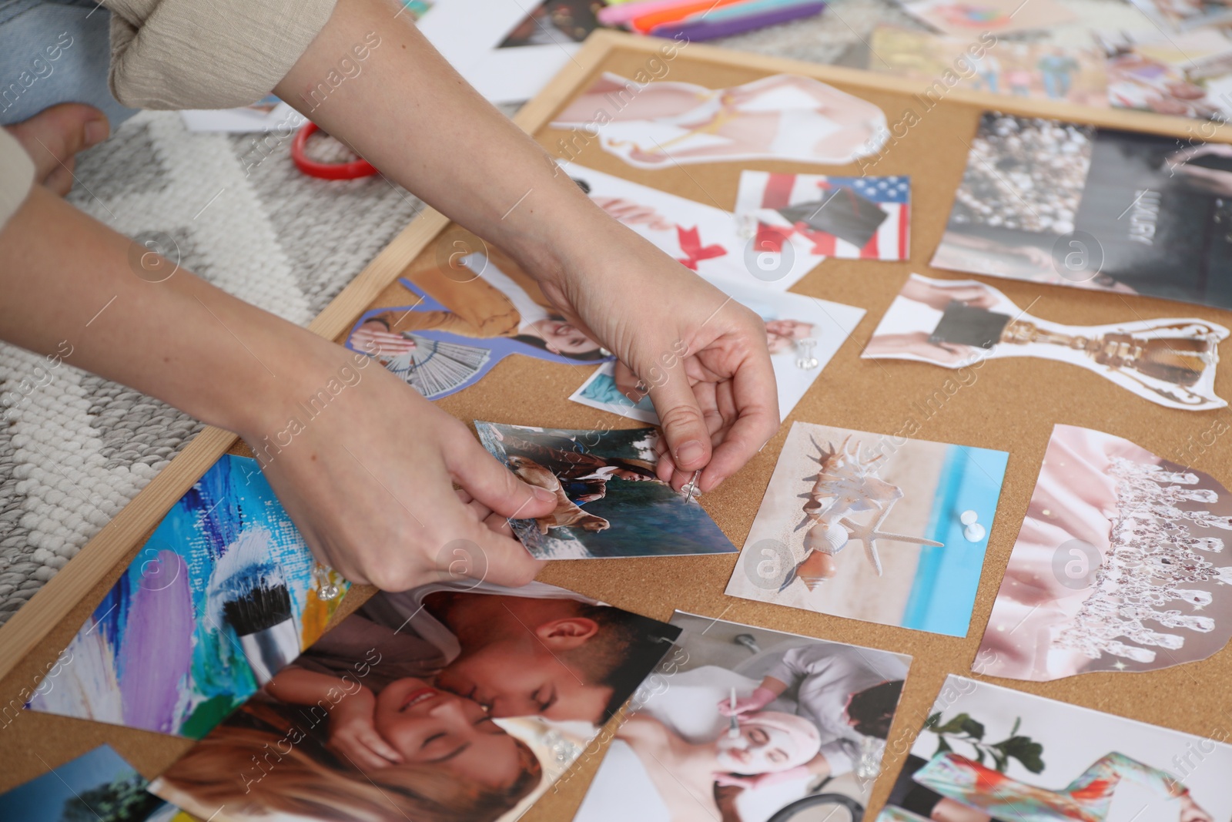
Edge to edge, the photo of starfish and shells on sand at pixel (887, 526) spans 9.5 cm.
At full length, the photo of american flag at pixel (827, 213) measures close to 8.6 cm.
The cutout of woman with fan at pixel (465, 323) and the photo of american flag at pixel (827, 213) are 18.8 cm apart.
